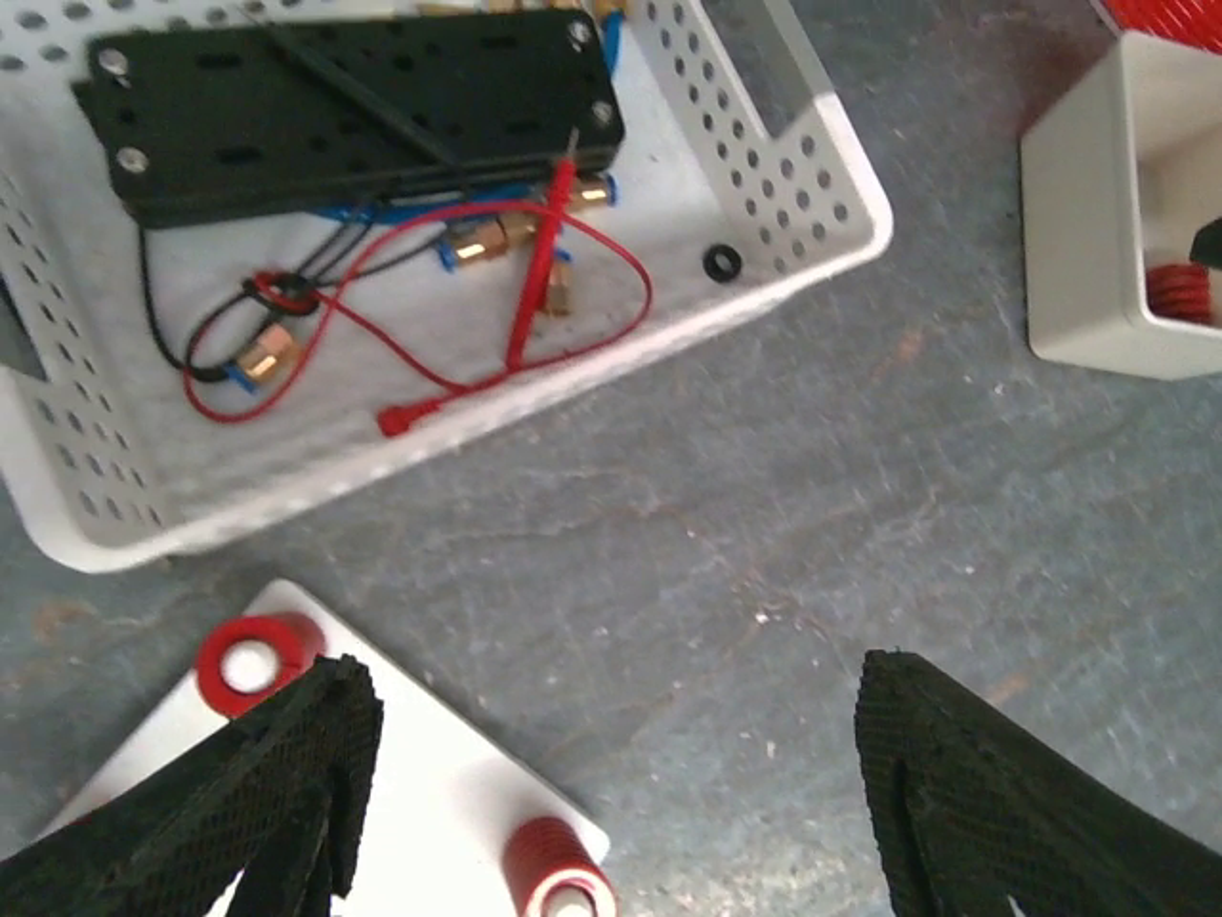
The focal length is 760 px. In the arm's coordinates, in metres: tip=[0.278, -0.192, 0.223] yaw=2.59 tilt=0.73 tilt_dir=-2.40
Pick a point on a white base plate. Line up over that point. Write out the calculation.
White base plate: pixel (451, 797)
Going straight down, the gripper lands at: (511, 700)
Gap right in the picture ≈ -0.021 m
Gap up in the picture ≈ -0.034 m
Picture right, in the arm's axes = (cos(yaw), sin(yaw)) = (cos(2.59), sin(2.59)) = (-0.852, 0.524)
Picture up, in the arm's axes = (-sin(yaw), cos(yaw)) = (-0.524, -0.852)
Move = gap right × picture right + gap up × picture up = -0.021 × (-0.852, 0.524) + (-0.034) × (-0.524, -0.852) = (0.036, 0.018) m
Goal = tip + move = (0.278, -0.192) + (0.036, 0.018) = (0.314, -0.174) m
Distance to move = √(0.036² + 0.018²) = 0.040 m
Lined up already (within 0.02 m)? 0.040 ≥ 0.02, so no
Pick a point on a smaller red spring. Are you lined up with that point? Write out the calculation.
Smaller red spring: pixel (1177, 295)
Going straight down, the gripper lands at: (511, 700)
Gap right in the picture ≈ 0.329 m
Gap up in the picture ≈ 0.199 m
Picture right, in the arm's axes = (cos(yaw), sin(yaw)) = (cos(2.59), sin(2.59)) = (-0.852, 0.524)
Picture up, in the arm's axes = (-sin(yaw), cos(yaw)) = (-0.524, -0.852)
Move = gap right × picture right + gap up × picture up = 0.329 × (-0.852, 0.524) + 0.199 × (-0.524, -0.852) = (-0.385, 0.003) m
Goal = tip + move = (0.278, -0.192) + (-0.385, 0.003) = (-0.107, -0.189) m
Distance to move = √((-0.385)² + 0.003²) = 0.385 m
Lined up (within 0.02 m)? 0.385 ≥ 0.02, so no
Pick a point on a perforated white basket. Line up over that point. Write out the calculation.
Perforated white basket: pixel (121, 478)
Going straight down, the gripper lands at: (511, 700)
Gap right in the picture ≈ -0.134 m
Gap up in the picture ≈ 0.071 m
Picture right, in the arm's axes = (cos(yaw), sin(yaw)) = (cos(2.59), sin(2.59)) = (-0.852, 0.524)
Picture up, in the arm's axes = (-sin(yaw), cos(yaw)) = (-0.524, -0.852)
Move = gap right × picture right + gap up × picture up = -0.134 × (-0.852, 0.524) + 0.071 × (-0.524, -0.852) = (0.077, -0.131) m
Goal = tip + move = (0.278, -0.192) + (0.077, -0.131) = (0.355, -0.323) m
Distance to move = √(0.077² + (-0.131)²) = 0.152 m
Lined up already (within 0.02 m)? 0.152 ≥ 0.02, so no
